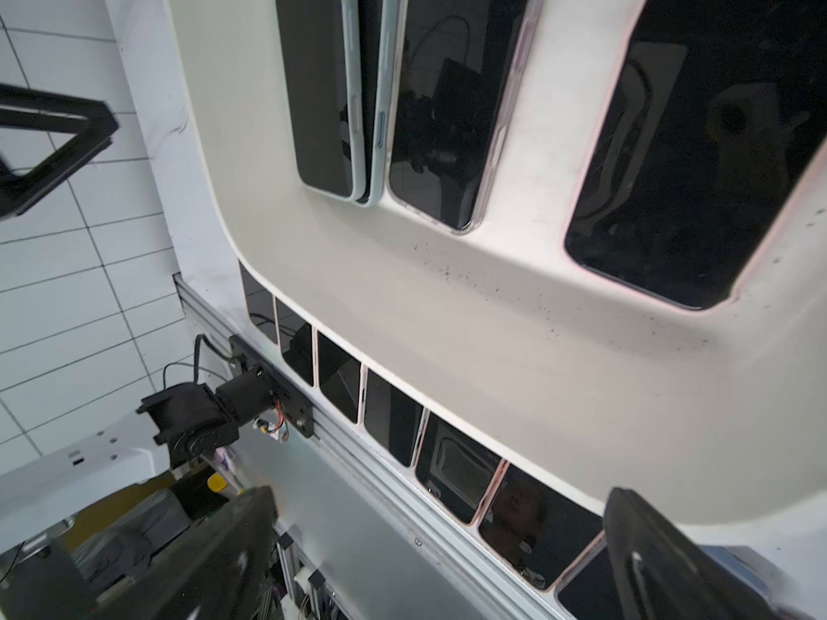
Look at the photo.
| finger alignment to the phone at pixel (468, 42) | 12 millimeters right, 123 millimeters up |
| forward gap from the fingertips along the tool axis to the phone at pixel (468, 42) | 151 millimeters |
